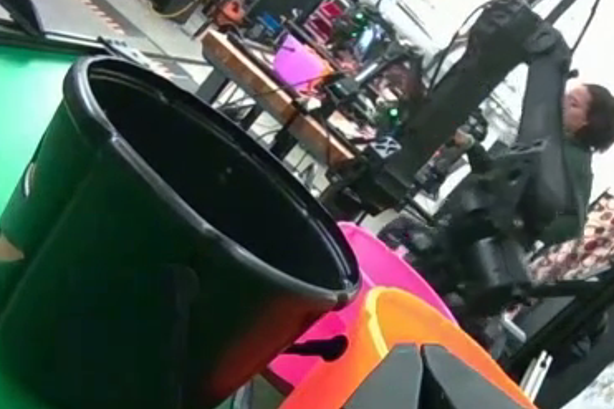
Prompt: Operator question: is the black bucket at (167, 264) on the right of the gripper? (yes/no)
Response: no

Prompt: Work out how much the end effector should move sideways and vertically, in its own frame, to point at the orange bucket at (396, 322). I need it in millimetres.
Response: Shift 2 millimetres right and 91 millimetres down.

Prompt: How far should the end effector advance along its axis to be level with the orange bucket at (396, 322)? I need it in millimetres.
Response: That'd be 223 millimetres.

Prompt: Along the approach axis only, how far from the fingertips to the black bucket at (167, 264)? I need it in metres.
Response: Looks like 0.110 metres.

